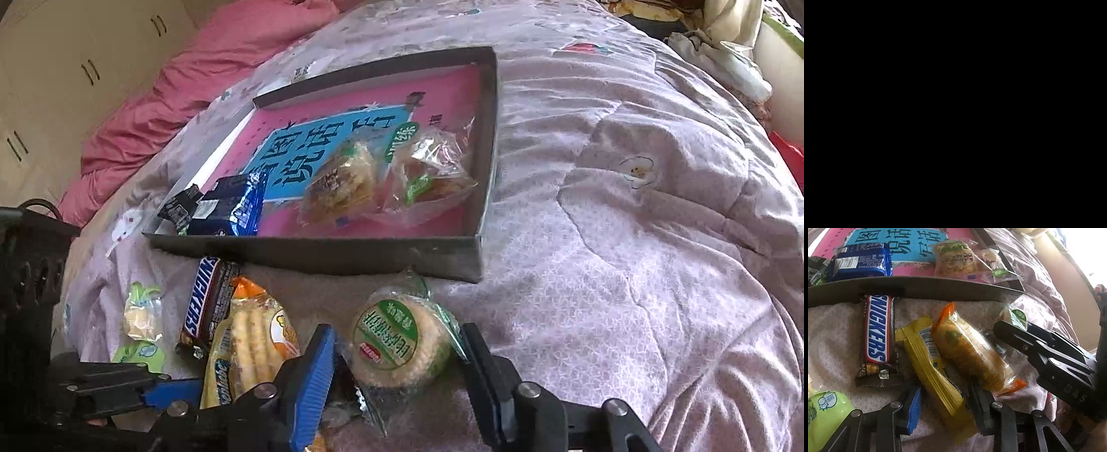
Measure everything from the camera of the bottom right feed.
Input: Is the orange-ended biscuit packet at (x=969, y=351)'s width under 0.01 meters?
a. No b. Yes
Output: a. No
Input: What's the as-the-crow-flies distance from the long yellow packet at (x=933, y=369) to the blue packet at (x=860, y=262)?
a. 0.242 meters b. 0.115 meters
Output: b. 0.115 meters
